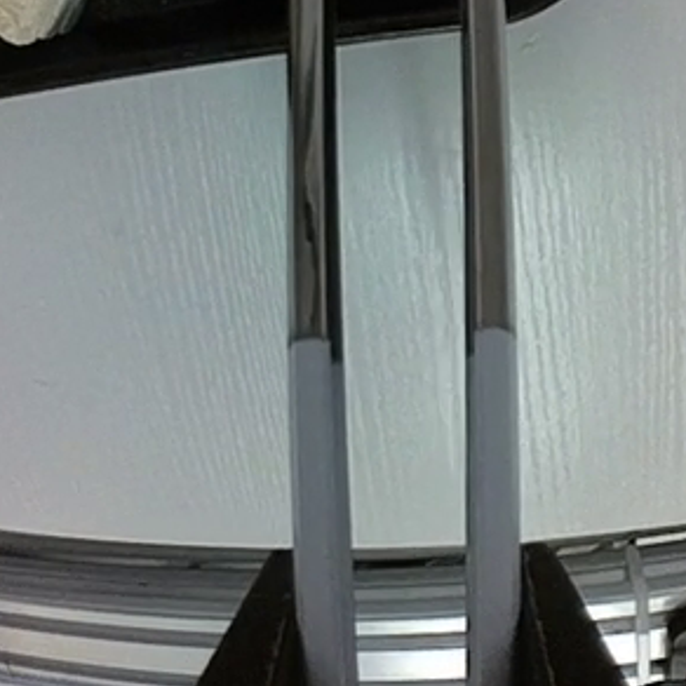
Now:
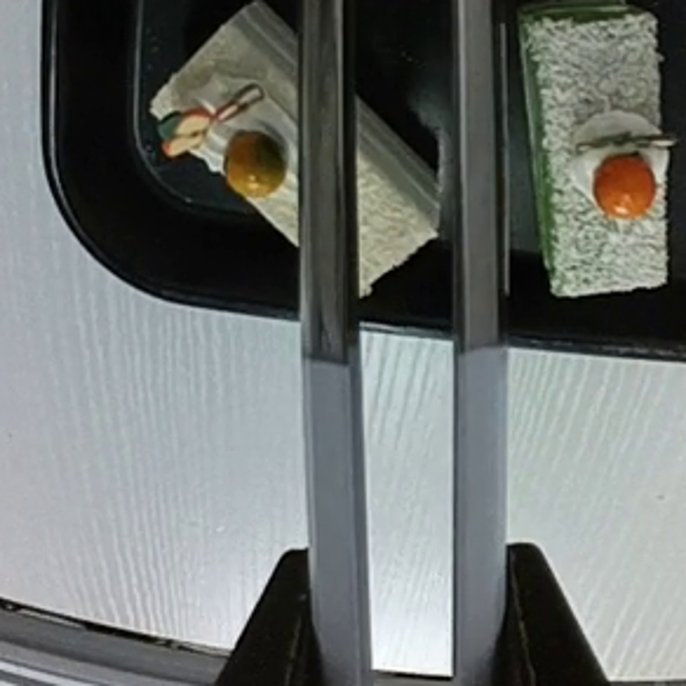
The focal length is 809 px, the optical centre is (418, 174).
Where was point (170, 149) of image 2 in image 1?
out of view
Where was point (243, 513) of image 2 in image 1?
[77, 358]
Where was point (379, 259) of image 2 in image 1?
[21, 2]
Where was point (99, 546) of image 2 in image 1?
out of view
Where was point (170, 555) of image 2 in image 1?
[40, 427]
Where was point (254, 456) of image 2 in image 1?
[63, 287]
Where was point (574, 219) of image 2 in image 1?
out of view
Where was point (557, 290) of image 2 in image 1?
out of view
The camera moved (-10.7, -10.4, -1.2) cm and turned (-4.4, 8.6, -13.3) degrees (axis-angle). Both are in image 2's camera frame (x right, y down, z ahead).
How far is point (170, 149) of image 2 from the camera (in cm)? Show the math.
In image 1: out of view, so can't triangulate
Estimated depth ≈ 16.6 cm
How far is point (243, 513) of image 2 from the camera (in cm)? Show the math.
In image 1: (77, 358)
Lens distortion: too large to triangulate
Estimated depth ≈ 25.5 cm
